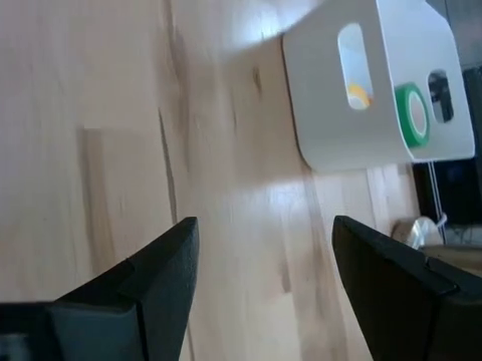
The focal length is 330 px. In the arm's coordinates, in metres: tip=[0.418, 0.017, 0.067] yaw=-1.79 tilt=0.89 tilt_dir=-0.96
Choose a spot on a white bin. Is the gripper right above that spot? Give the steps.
White bin: pixel (367, 46)
Where the gripper would land: (162, 245)
Error right in the image ≈ 0.097 m
Error up in the image ≈ 0.125 m
Image right, in the arm's axes = (cos(yaw), sin(yaw)) = (cos(-1.79), sin(-1.79)) = (-0.217, -0.976)
Image up, in the arm's axes = (-sin(yaw), cos(yaw)) = (0.976, -0.217)
Move = error right × image right + error up × image up = 0.097 × (-0.217, -0.976) + 0.125 × (0.976, -0.217) = (0.101, -0.122) m
Goal = tip + move = (0.418, 0.017) + (0.101, -0.122) = (0.519, -0.105) m
Distance to move = √(0.101² + (-0.122)²) = 0.158 m
Lined up (within 0.02 m)? 0.158 ≥ 0.02, so no
